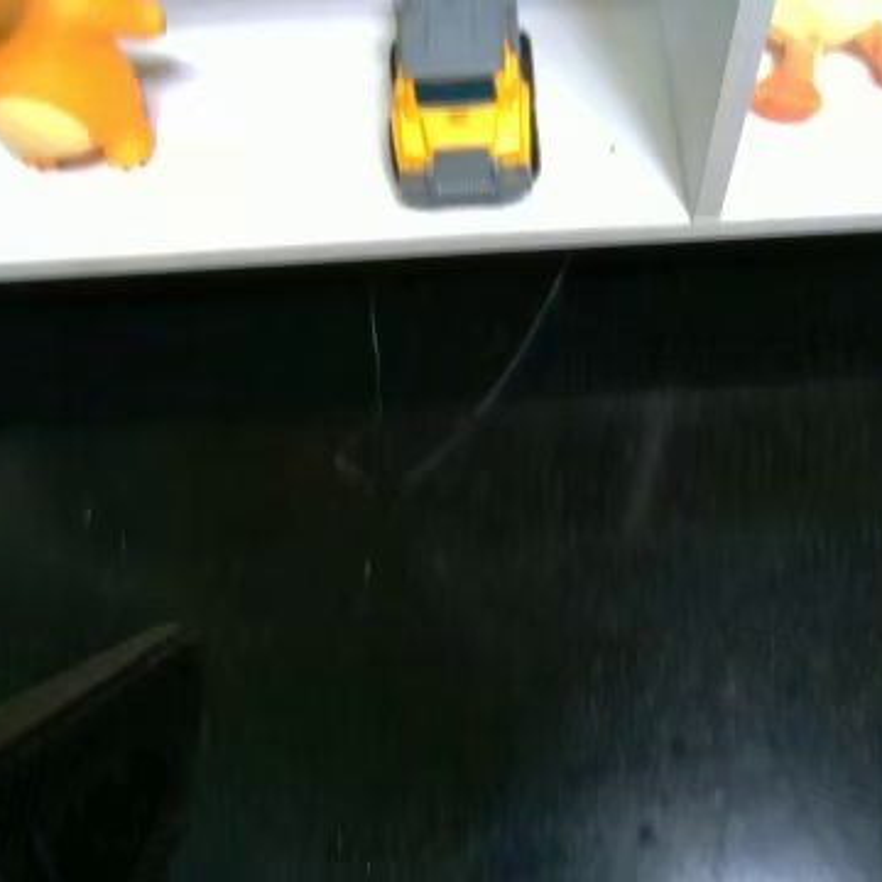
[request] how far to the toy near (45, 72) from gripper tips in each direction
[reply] Left 20.9 centimetres, up 6.6 centimetres, forward 25.3 centimetres
